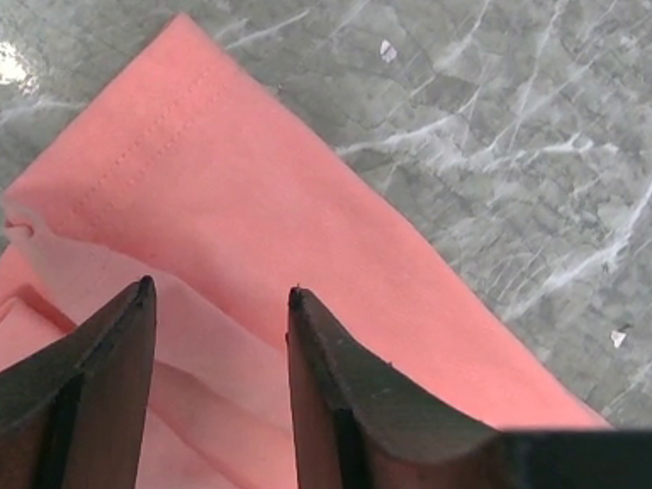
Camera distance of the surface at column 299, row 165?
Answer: 0.218 m
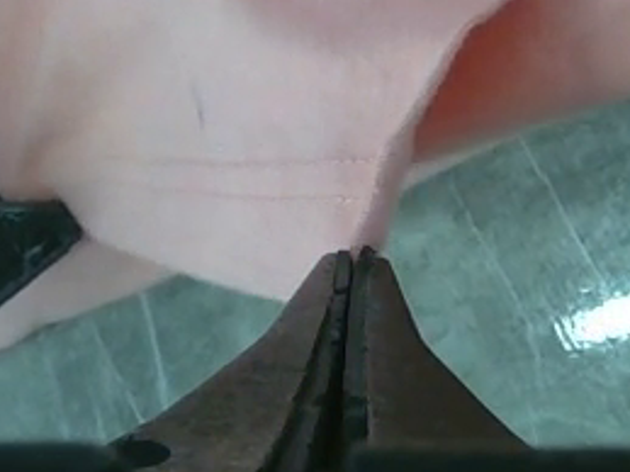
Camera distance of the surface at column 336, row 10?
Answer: 0.194 m
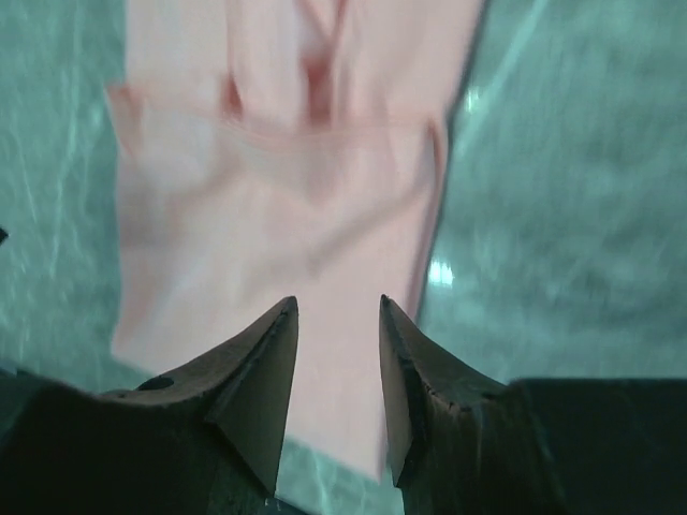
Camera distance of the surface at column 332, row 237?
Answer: 0.245 m
